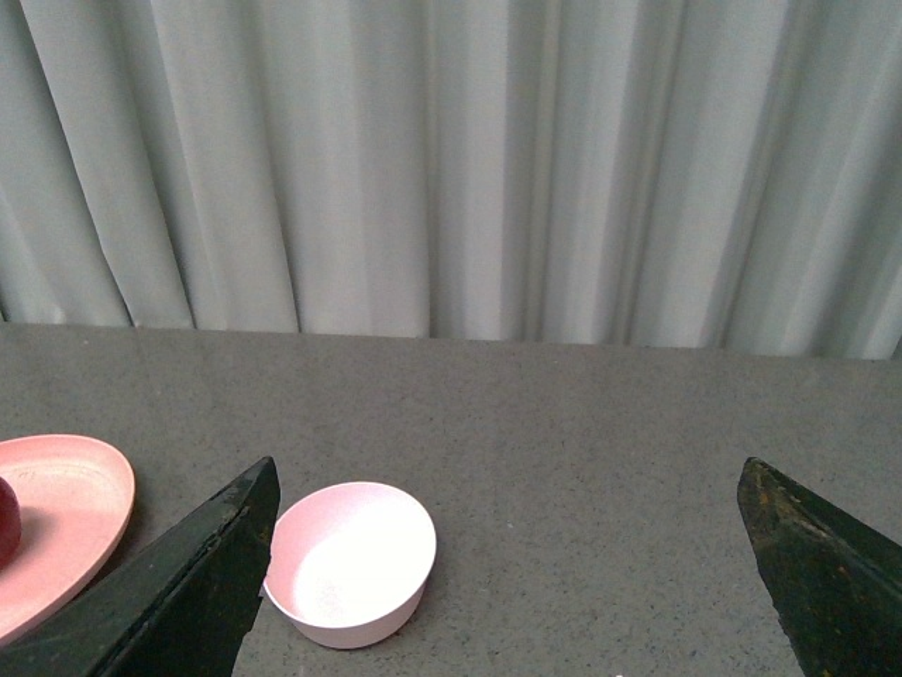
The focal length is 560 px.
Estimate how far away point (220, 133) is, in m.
0.604
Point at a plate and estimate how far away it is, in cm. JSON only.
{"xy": [71, 480], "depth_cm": 50.0}
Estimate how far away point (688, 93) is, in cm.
60.1
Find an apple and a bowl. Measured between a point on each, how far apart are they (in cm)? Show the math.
Apple: pixel (10, 521), depth ≈ 42.2 cm
Bowl: pixel (353, 549), depth ≈ 44.1 cm
Offset across the image ≈ 25.9 cm
Depth offset = 44.1 - 42.2 = 1.9 cm
Distance = √(offset across the image² + depth offset²) = √(25.9² + 1.9²) = 26.0 cm
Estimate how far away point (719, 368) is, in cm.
66.7
